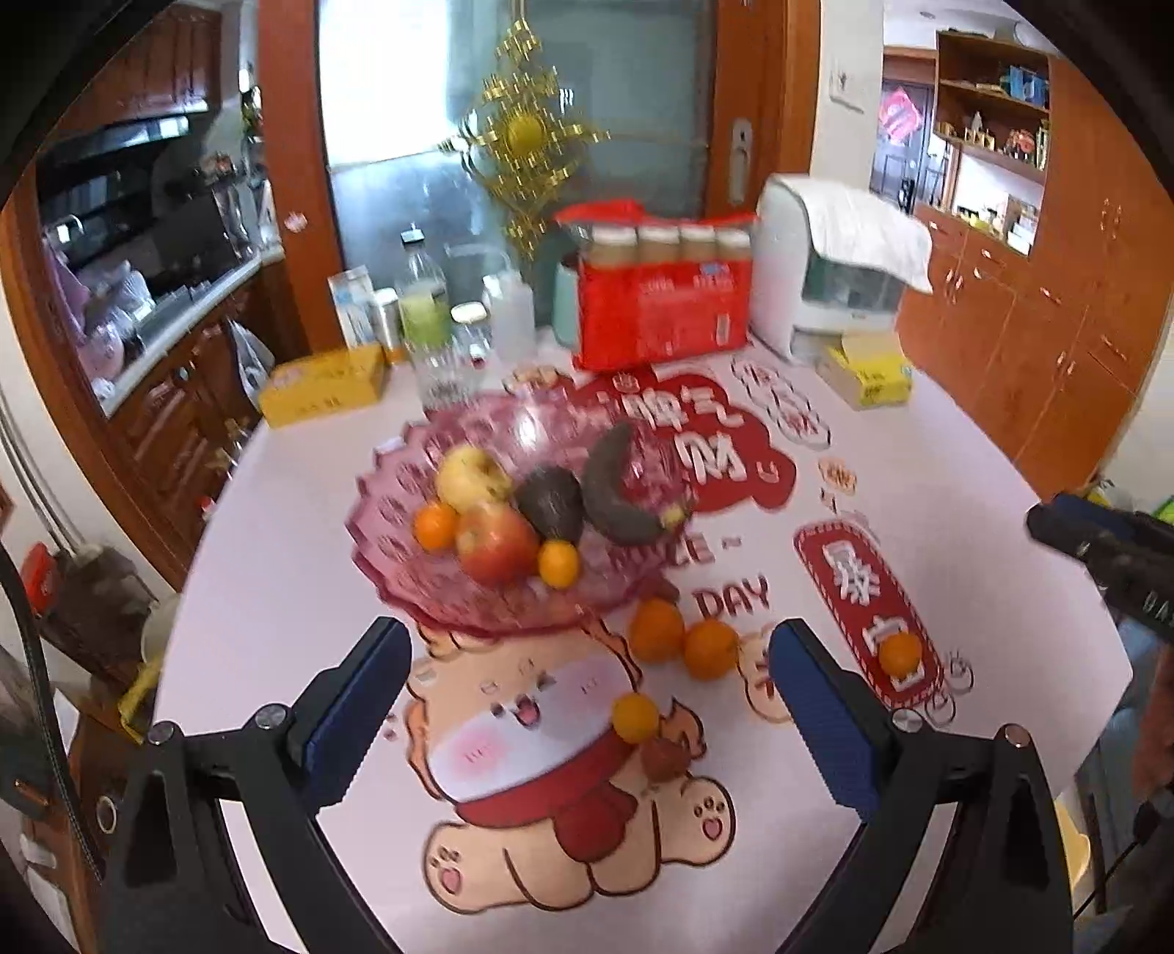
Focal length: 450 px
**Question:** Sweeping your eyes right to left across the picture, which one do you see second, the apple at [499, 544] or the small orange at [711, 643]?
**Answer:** The apple.

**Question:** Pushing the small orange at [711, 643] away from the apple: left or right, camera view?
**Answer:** Right.

